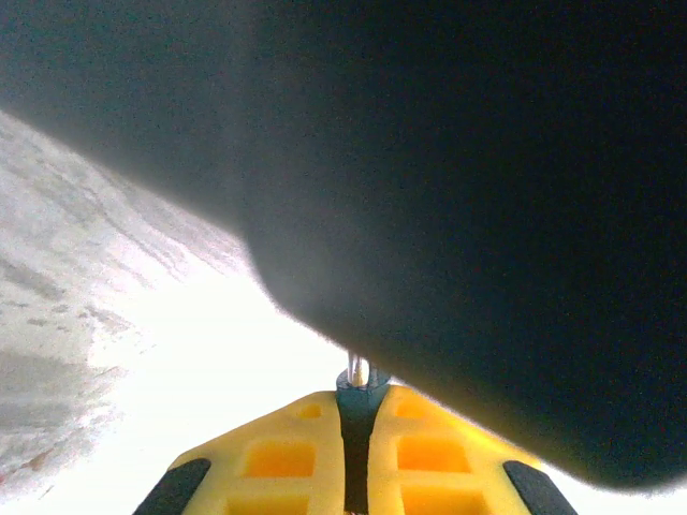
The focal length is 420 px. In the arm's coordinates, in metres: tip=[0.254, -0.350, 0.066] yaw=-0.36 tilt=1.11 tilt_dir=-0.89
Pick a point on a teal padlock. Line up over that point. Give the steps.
Teal padlock: at (363, 391)
Spot straight below the gripper: (183, 316)
Error right in the image ≈ 0.001 m
Error up in the image ≈ 0.013 m (as if seen from straight overhead; perspective puts the point's pixel below the landing spot)
Image right, in the arm's axes = (cos(yaw), sin(yaw)) = (cos(-0.36), sin(-0.36)) = (0.936, -0.352)
Image up, in the arm's axes = (-sin(yaw), cos(yaw)) = (0.352, 0.936)
Move = error right × image right + error up × image up = 0.001 × (0.936, -0.352) + 0.013 × (0.352, 0.936) = (0.006, 0.012) m
Target = tip + move = (0.254, -0.350) + (0.006, 0.012) = (0.260, -0.338) m
Distance to move = √(0.006² + 0.012²) = 0.013 m
Lined up already (within 0.02 m)? 0.013 < 0.02, so yes
